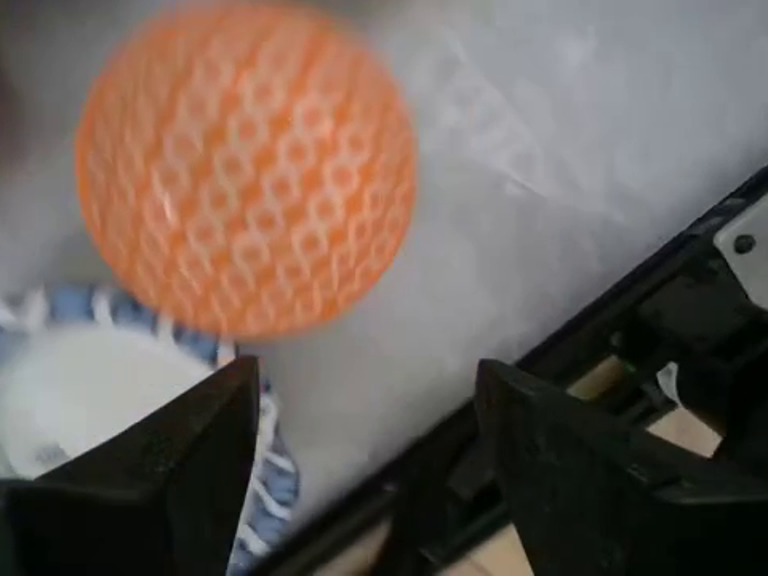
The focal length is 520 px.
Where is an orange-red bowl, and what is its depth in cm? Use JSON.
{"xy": [245, 167], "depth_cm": 20.4}
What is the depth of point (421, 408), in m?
0.323
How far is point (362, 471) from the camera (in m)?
0.335
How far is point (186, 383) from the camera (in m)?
0.284
